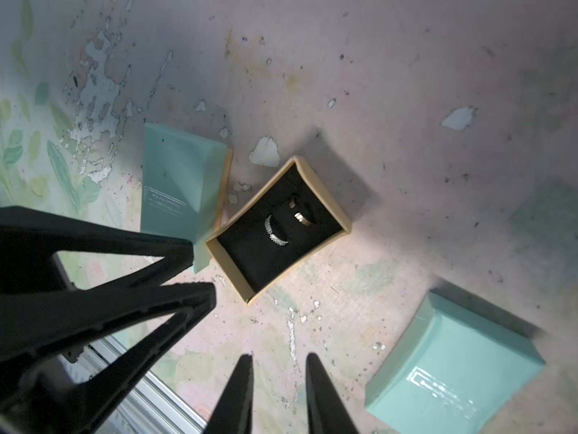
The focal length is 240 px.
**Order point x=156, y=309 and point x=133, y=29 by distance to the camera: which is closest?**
point x=156, y=309

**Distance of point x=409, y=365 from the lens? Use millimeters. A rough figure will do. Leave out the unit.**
137

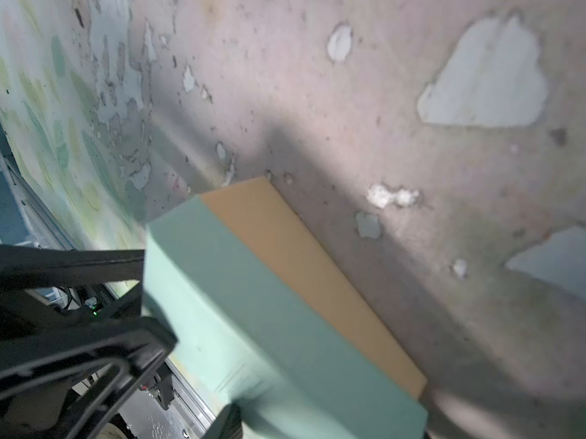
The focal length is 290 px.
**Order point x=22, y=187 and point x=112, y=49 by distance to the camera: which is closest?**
point x=112, y=49

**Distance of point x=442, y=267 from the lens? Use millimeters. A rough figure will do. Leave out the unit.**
68

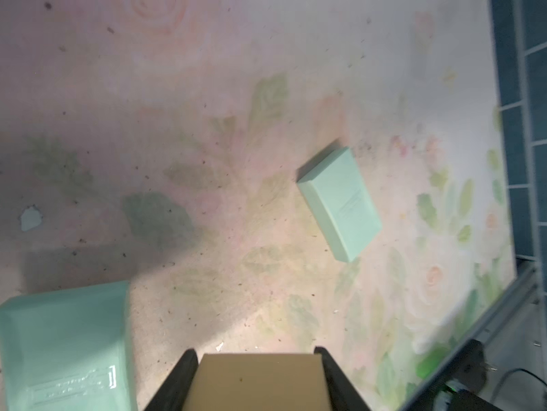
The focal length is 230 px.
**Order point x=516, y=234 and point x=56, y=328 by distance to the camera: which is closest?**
point x=56, y=328

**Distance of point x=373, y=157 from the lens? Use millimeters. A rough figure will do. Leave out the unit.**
237

